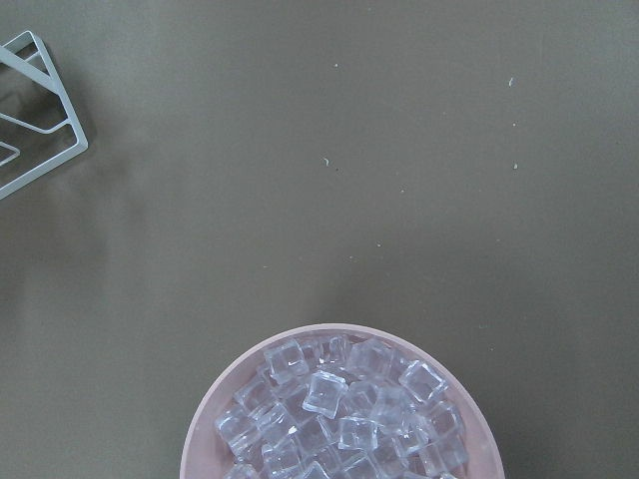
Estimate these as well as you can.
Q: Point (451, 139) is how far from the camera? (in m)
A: approximately 0.39 meters
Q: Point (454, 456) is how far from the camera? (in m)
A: approximately 0.31 meters
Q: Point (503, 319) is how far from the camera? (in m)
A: approximately 0.37 meters
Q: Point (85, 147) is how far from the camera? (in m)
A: approximately 0.43 meters
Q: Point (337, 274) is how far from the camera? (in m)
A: approximately 0.39 meters
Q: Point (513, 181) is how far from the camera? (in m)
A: approximately 0.38 meters
